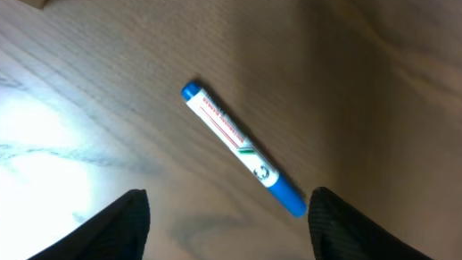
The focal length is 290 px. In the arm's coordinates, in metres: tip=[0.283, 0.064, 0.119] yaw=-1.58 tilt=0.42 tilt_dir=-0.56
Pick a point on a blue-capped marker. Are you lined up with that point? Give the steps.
Blue-capped marker: pixel (206, 109)
Where the gripper would land: (188, 136)
Offset right in the picture ≈ 0.012 m
Offset up in the picture ≈ 0.021 m
Picture right, in the arm's axes = (cos(yaw), sin(yaw)) = (cos(-1.58), sin(-1.58)) = (-0.009, -1.000)
Picture up, in the arm's axes = (-sin(yaw), cos(yaw)) = (1.000, -0.009)
Move = offset right · picture right + offset up · picture up = 0.012 · (-0.009, -1.000) + 0.021 · (1.000, -0.009) = (0.021, -0.012) m
New position = tip + move = (0.283, 0.064) + (0.021, -0.012) = (0.304, 0.052) m
Length of the move = √(0.021² + (-0.012)²) = 0.024 m
Lined up (within 0.02 m)? 0.024 ≥ 0.02, so no
